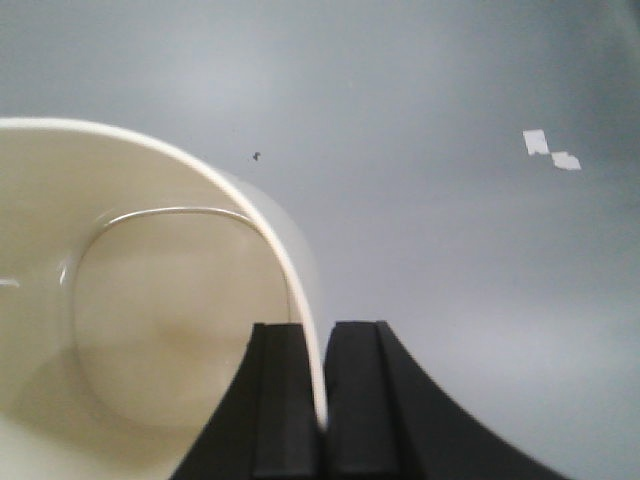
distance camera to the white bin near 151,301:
6.9 in
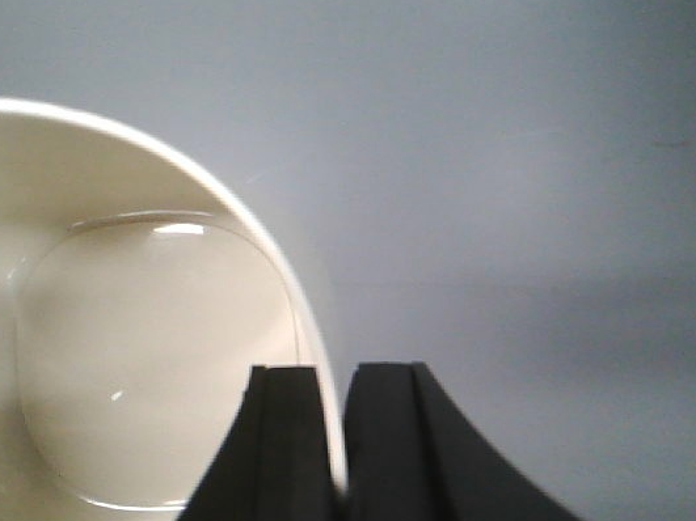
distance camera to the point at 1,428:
6.9 in
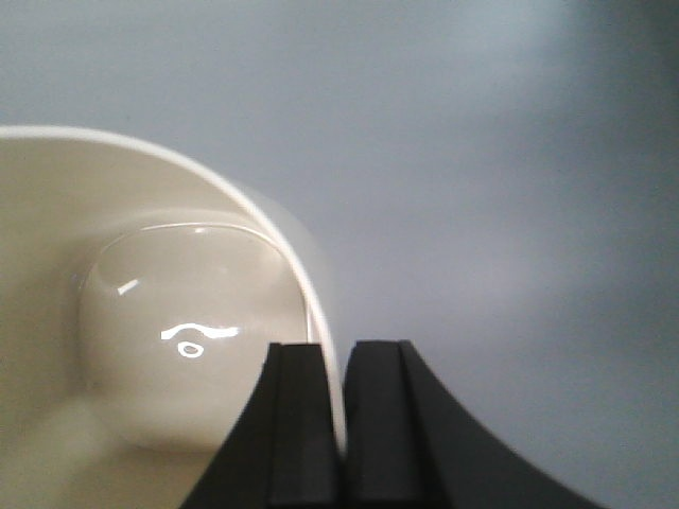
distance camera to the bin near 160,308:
7.3 in
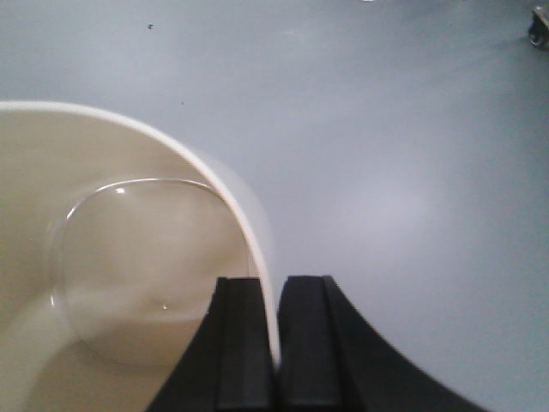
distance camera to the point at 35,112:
5.5 in
